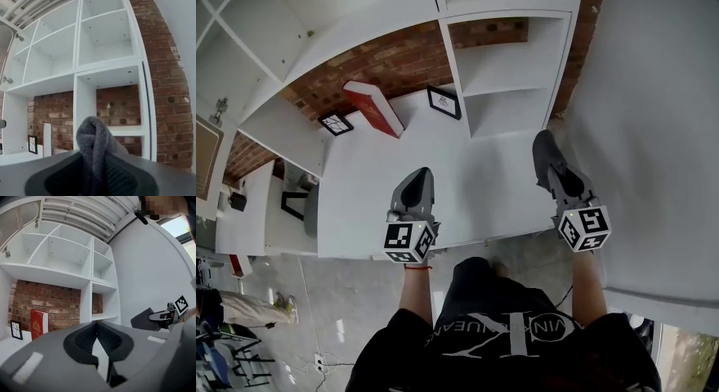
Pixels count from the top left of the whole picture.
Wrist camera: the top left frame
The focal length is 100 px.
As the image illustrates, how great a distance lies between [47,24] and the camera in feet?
2.534

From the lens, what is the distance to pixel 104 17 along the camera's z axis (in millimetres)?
478

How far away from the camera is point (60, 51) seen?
750 mm

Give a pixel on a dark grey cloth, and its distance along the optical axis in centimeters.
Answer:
(96,137), 9.7 centimeters

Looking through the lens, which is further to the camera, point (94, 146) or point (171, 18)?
point (171, 18)

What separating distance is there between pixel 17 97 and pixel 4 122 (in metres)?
0.712

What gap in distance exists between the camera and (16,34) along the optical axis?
28.88 inches

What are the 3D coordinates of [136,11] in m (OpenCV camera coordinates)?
(0.372, -0.826, 0.764)

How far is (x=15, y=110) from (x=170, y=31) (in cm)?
144.7

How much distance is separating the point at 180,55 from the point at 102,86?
607 mm

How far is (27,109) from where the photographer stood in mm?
850

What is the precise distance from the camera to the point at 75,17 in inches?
28.74

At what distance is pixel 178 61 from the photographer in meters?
0.590

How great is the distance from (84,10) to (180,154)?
1127mm

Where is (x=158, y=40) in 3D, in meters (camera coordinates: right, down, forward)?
(0.464, -0.438, 0.658)

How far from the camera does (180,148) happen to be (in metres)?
0.493

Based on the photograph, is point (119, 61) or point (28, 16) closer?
point (119, 61)

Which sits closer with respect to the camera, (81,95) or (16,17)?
(81,95)
